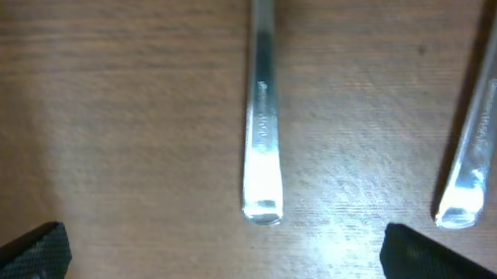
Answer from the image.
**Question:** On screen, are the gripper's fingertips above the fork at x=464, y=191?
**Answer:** no

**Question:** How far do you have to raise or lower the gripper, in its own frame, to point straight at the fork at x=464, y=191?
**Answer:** down by 2.4 centimeters

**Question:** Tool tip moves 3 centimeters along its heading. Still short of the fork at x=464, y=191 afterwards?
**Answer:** yes

